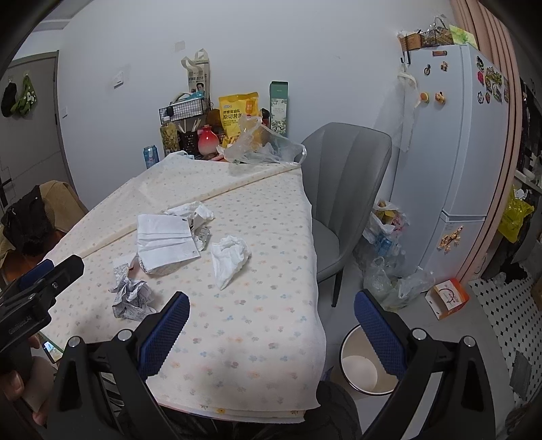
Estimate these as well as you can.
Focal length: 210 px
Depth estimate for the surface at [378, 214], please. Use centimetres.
116.8cm
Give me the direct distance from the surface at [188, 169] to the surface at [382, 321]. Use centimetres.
71.4cm
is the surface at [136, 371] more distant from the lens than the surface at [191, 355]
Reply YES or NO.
NO
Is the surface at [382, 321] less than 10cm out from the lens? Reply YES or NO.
YES
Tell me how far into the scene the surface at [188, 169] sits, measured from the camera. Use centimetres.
65.5cm
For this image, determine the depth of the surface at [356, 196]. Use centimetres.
70.3cm
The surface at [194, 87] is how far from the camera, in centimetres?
86.0cm
